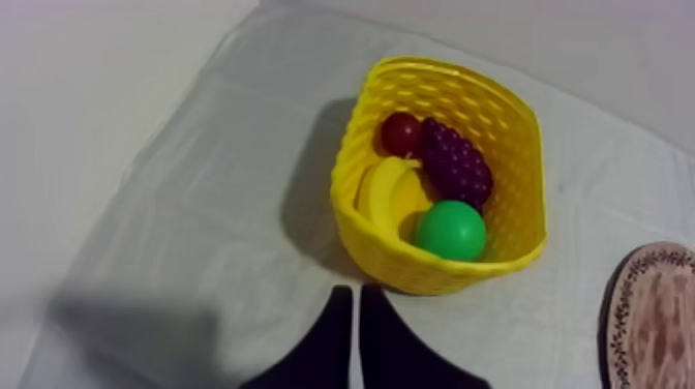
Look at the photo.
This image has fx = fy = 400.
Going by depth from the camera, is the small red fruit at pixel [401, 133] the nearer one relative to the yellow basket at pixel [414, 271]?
No.
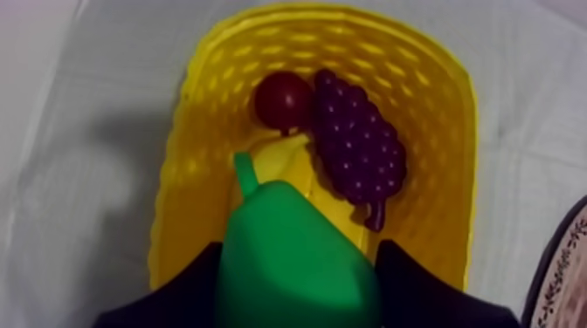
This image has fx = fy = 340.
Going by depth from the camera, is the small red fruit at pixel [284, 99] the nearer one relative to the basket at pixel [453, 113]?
No.
